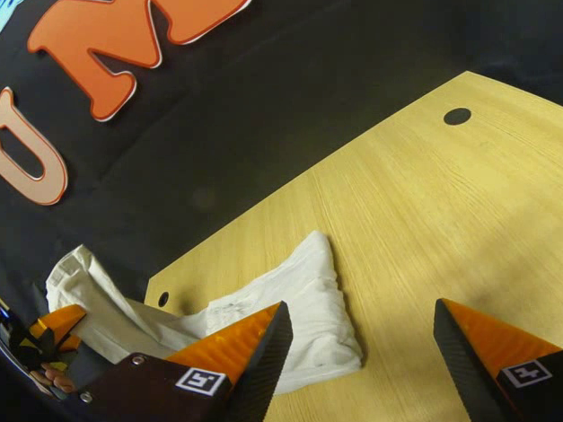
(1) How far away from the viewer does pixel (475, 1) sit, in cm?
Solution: About 31.8 centimetres from the camera.
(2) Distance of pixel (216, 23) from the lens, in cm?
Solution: Somewhere near 34.9 centimetres.
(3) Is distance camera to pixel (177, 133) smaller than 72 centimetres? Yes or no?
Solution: yes
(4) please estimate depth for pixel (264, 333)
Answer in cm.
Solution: Depth: 12.5 centimetres.
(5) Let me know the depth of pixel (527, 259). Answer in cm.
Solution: Close to 21.1 centimetres.
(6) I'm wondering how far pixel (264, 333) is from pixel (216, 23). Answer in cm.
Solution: It's about 45.3 centimetres.
